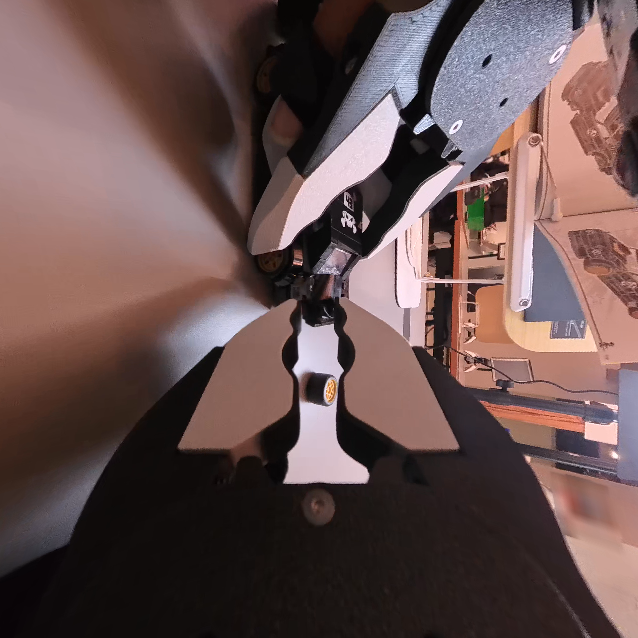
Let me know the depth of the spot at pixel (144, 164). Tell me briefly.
That's 10.4 centimetres.
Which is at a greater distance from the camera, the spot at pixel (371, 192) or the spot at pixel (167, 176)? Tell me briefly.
It would be the spot at pixel (371, 192).
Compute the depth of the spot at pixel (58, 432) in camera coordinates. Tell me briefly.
It's 8.4 centimetres away.
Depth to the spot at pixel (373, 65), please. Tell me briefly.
Around 8.1 centimetres.
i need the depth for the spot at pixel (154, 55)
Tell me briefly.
10.6 centimetres, roughly.
